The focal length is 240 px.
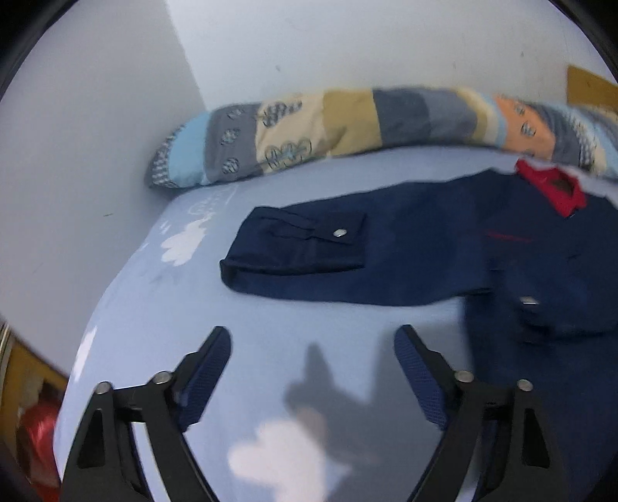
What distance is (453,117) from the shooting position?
34.0 cm

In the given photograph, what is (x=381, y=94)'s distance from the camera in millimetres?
365

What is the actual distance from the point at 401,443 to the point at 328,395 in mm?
64

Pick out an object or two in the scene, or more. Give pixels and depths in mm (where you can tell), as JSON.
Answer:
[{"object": "metal snap", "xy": [340, 233], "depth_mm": 264}, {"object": "light blue bed sheet", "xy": [174, 309], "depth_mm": 257}, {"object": "white wall", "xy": [97, 135]}, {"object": "long patchwork pillow", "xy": [348, 120], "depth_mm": 394}]

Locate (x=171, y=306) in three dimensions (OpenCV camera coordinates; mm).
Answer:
(-178, 58, 262)

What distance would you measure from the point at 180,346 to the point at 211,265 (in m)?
0.118

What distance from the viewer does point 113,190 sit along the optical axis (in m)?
0.466

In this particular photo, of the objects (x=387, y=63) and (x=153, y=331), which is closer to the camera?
(x=153, y=331)

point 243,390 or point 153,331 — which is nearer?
point 243,390

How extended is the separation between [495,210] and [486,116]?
27.9 cm

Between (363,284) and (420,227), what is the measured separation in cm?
8.8

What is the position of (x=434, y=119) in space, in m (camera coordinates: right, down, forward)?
(0.231, -0.269, 0.354)

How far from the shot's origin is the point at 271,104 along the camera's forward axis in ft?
1.426

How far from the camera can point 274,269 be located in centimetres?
25.0

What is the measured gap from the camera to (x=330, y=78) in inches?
30.62

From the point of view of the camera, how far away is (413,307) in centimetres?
18.9

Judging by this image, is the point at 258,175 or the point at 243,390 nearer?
the point at 243,390

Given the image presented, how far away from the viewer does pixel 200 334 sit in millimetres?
221
